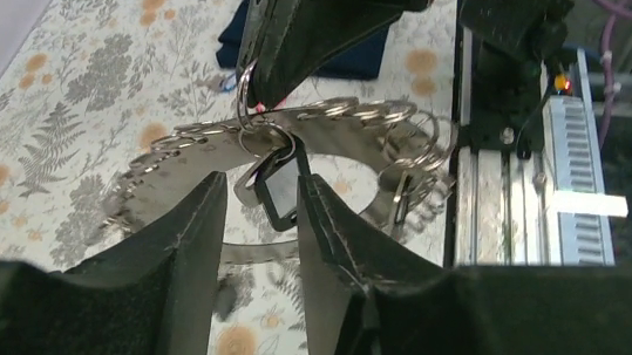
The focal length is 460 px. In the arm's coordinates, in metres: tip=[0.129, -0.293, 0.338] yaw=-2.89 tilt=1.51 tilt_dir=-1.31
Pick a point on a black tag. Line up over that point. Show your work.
Black tag: pixel (276, 182)
Spot straight below the gripper: (262, 191)
Gap right in the picture: about 0.004 m
Gap up in the picture: about 0.004 m
Picture right, in the arm's axes = (cos(yaw), sin(yaw)) = (cos(-2.89), sin(-2.89)) = (-0.969, -0.249)
Picture up, in the arm's axes = (-sin(yaw), cos(yaw)) = (0.249, -0.969)
Move = gap right * picture right + gap up * picture up = 0.004 * (-0.969, -0.249) + 0.004 * (0.249, -0.969) = (-0.003, -0.005) m
New position = tip + move = (0.129, -0.293) + (-0.003, -0.005) = (0.126, -0.298) m
Distance to move = sqrt((-0.003)^2 + (-0.005)^2) = 0.006 m
Lined up before moving (within 0.02 m)? 0.006 < 0.02, so yes
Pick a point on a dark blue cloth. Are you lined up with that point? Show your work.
Dark blue cloth: pixel (359, 62)
Spot straight below the gripper: (262, 191)
Gap right in the picture: about 0.048 m
Gap up in the picture: about 0.324 m
Picture right, in the arm's axes = (cos(yaw), sin(yaw)) = (cos(-2.89), sin(-2.89)) = (-0.969, -0.249)
Picture up, in the arm's axes = (-sin(yaw), cos(yaw)) = (0.249, -0.969)
Move = gap right * picture right + gap up * picture up = 0.048 * (-0.969, -0.249) + 0.324 * (0.249, -0.969) = (0.034, -0.326) m
New position = tip + move = (0.129, -0.293) + (0.034, -0.326) = (0.163, -0.619) m
Distance to move = sqrt(0.034^2 + (-0.326)^2) = 0.328 m
Lined up (within 0.02 m)? 0.328 >= 0.02, so no
